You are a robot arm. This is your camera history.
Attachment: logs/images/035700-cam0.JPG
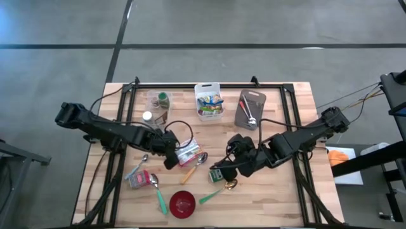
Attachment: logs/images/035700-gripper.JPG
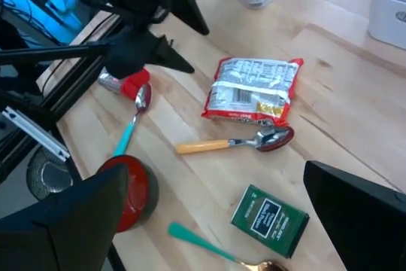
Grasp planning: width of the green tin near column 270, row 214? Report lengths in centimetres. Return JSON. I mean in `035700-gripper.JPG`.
{"result_cm": 5.6}

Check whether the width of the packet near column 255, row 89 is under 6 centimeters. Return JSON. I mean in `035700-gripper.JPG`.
{"result": false}

